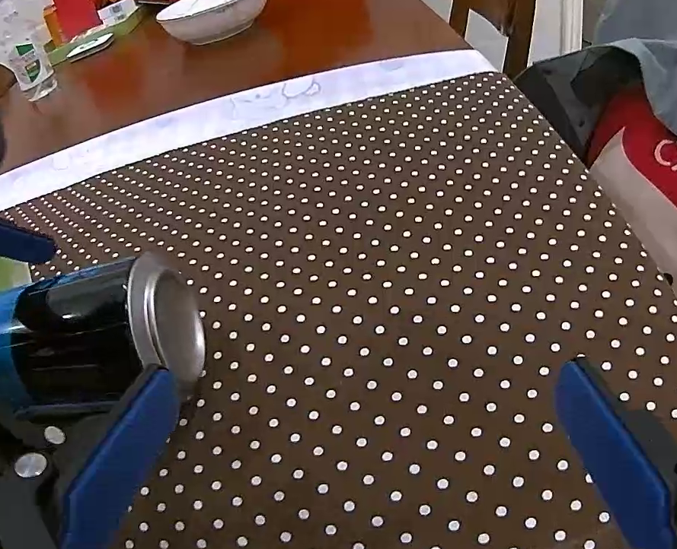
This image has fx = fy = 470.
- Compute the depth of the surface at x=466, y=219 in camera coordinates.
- 0.245 metres
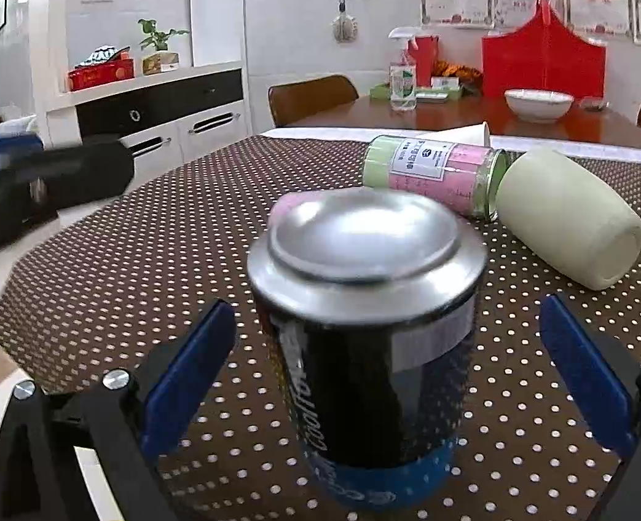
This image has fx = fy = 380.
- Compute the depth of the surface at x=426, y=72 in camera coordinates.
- 1.140 metres
